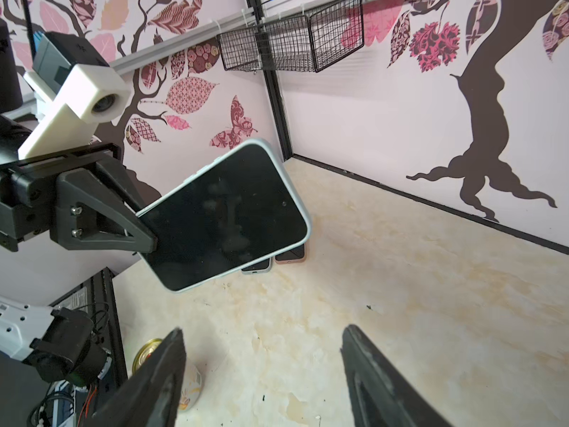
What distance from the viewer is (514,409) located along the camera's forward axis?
0.324 metres

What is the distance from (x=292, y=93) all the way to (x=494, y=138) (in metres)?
0.550

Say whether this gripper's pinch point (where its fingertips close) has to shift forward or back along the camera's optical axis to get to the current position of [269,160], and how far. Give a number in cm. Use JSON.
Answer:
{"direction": "forward", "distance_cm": 5.1}

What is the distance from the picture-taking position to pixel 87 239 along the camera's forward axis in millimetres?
188

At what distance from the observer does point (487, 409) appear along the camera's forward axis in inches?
12.92

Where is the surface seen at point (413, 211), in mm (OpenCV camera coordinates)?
(300, -5, 592)

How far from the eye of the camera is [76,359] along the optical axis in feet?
1.238

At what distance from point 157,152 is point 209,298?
0.436m

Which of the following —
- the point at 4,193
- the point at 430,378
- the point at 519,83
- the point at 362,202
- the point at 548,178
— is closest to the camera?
the point at 4,193

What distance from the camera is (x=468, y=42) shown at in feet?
1.416

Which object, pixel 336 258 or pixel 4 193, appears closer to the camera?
pixel 4 193

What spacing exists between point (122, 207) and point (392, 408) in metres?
0.203

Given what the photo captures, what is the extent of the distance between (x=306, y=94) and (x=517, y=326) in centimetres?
69.0

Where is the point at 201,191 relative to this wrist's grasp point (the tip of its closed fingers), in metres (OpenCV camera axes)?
(-0.052, -0.062, 0.068)

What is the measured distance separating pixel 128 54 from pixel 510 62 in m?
0.783

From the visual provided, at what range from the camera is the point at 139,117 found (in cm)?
62.3

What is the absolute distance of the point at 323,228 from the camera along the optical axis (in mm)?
614

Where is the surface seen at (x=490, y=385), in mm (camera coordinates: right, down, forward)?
(266, 208, 343)

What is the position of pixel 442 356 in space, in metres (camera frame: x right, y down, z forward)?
(0.227, 0.193, 0.376)

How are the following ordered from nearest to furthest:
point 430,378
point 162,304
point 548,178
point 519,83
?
point 430,378
point 519,83
point 548,178
point 162,304

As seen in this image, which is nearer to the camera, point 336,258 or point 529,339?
point 529,339

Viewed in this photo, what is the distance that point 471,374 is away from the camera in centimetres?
35.5

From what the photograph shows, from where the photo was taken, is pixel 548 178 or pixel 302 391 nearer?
pixel 302 391

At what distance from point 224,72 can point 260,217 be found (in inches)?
28.43

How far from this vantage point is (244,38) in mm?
703

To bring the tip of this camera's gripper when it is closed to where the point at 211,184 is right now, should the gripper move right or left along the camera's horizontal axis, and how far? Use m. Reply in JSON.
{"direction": "left", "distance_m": 0.043}

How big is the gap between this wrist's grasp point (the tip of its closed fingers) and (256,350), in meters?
0.384
